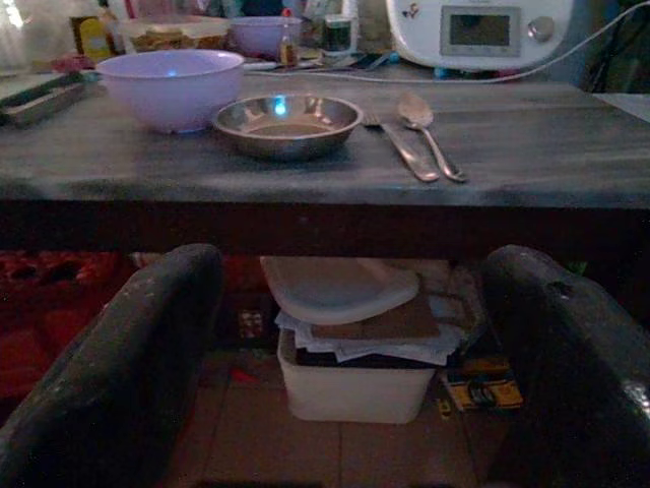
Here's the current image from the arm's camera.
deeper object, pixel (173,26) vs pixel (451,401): pixel (451,401)
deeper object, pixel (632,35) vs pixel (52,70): pixel (632,35)
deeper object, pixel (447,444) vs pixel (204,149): pixel (447,444)
